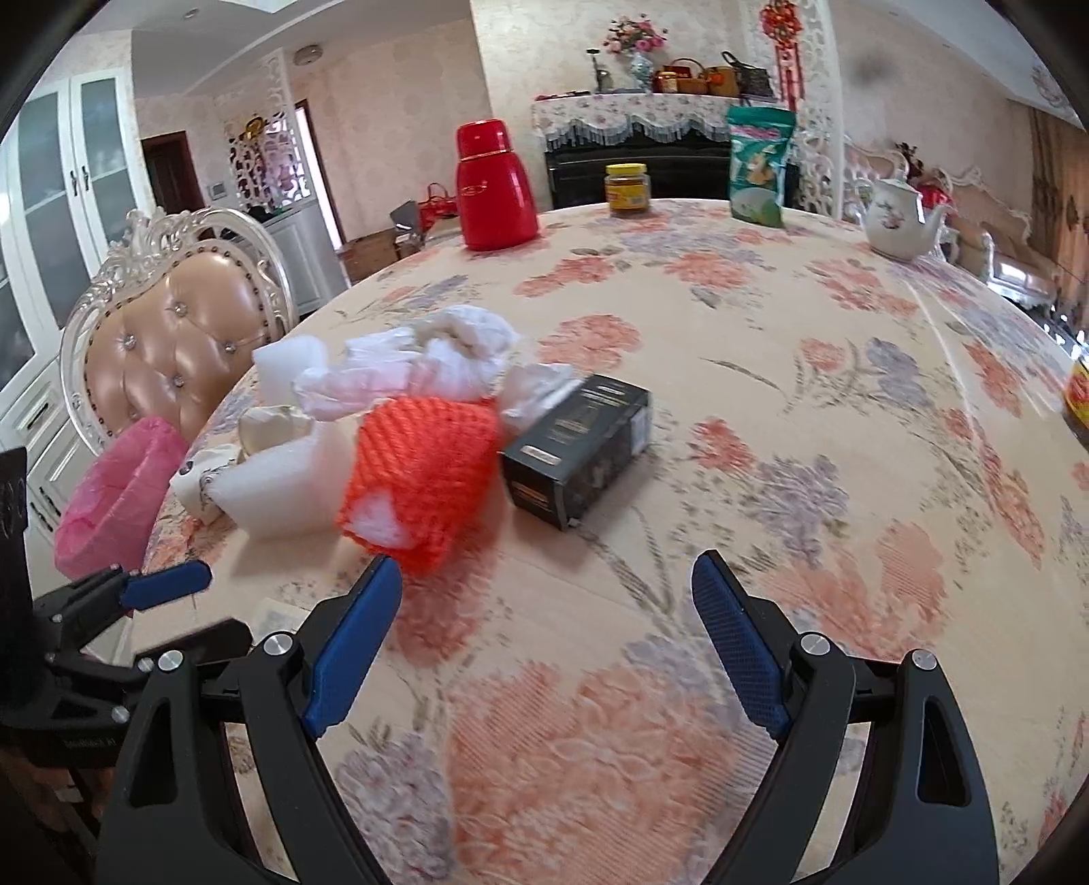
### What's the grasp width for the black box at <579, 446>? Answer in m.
Approximately 0.05 m

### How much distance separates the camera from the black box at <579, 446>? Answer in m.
Approximately 0.20 m

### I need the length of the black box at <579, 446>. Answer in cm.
Approximately 9 cm

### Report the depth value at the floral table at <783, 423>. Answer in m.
Approximately 0.25 m

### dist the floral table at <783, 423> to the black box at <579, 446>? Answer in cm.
Approximately 15 cm

